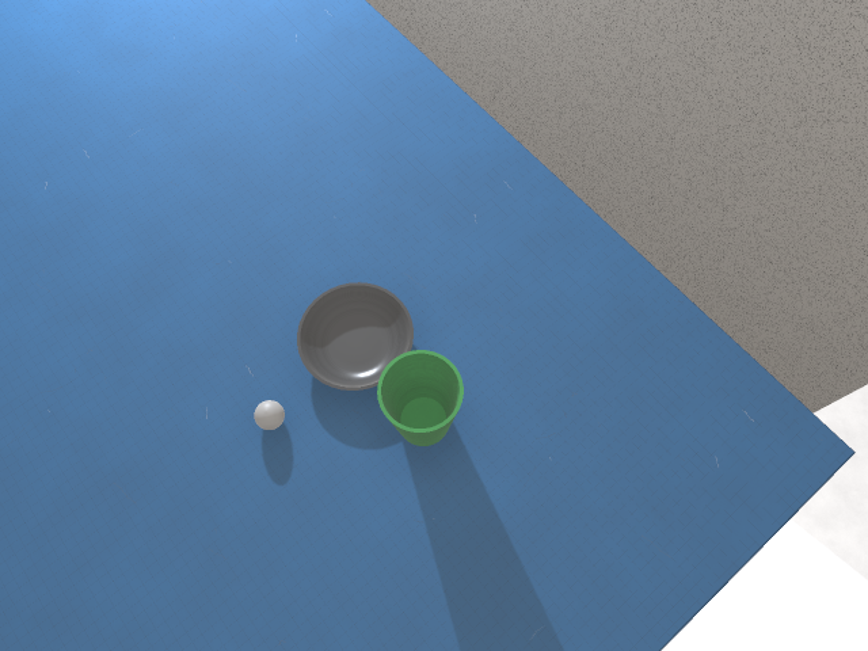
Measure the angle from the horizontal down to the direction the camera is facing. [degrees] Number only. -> 67
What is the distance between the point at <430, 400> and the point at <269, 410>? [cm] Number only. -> 14.2
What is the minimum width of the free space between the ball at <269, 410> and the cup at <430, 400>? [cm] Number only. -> 9.7
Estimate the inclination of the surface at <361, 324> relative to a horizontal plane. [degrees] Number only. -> 0
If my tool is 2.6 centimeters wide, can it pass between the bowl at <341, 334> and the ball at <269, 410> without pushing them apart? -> Yes.
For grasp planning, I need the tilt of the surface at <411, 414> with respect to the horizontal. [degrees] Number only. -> 1
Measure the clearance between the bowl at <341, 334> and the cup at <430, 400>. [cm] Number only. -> 1.8
